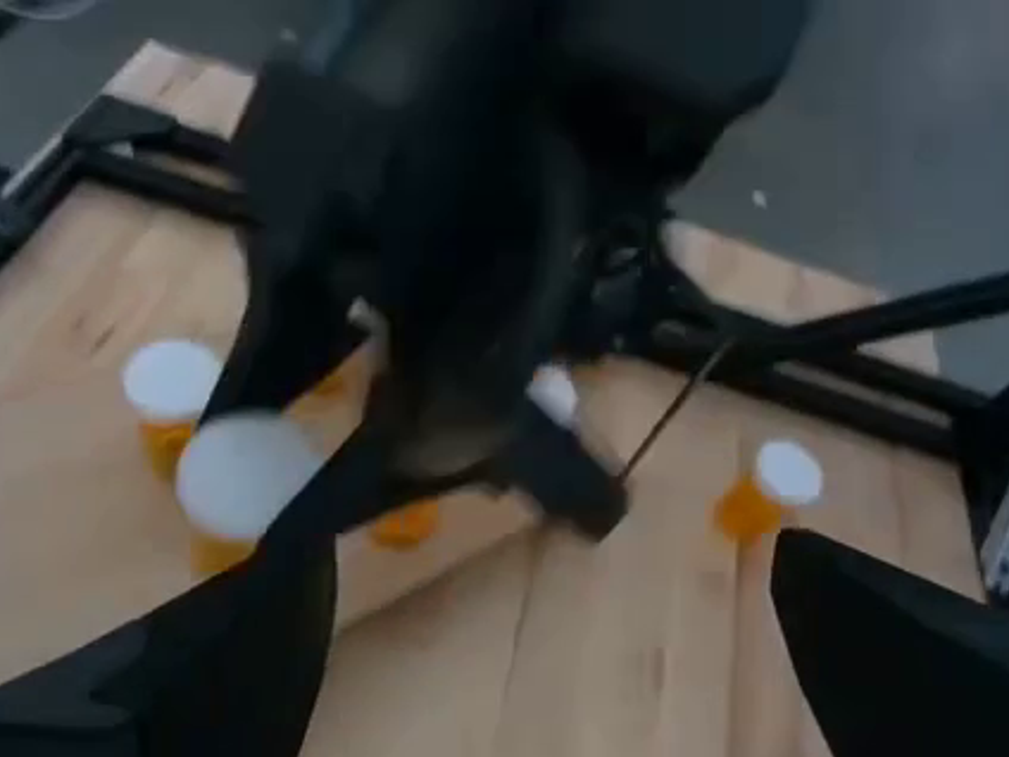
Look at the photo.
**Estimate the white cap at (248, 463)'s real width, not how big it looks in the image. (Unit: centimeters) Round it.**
5 centimeters

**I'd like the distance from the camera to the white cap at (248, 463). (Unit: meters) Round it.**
0.25 meters

